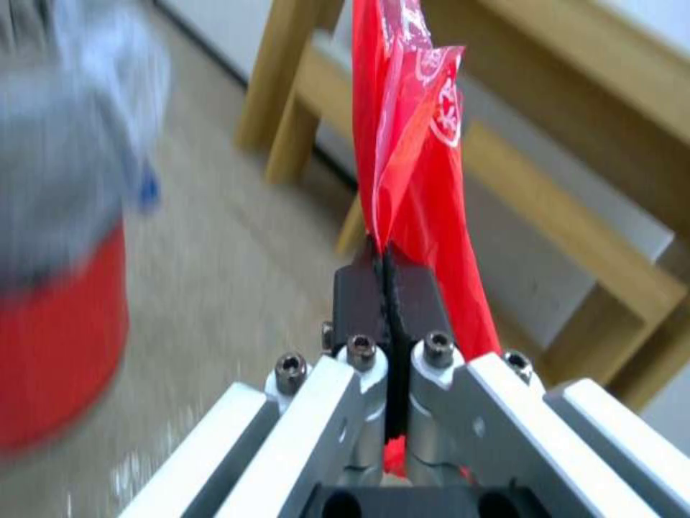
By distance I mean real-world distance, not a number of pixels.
How far off is the spot at (x=468, y=42) from the spot at (x=300, y=223)? 74.6 cm.
How far off is the spot at (x=635, y=132) from the spot at (x=205, y=189)? 126.1 cm.
How far off is the spot at (x=364, y=67) from the spot at (x=198, y=373)? 59.6 cm.
What's the distance from my viewpoint to the spot at (x=635, y=132)? 102.3 cm.
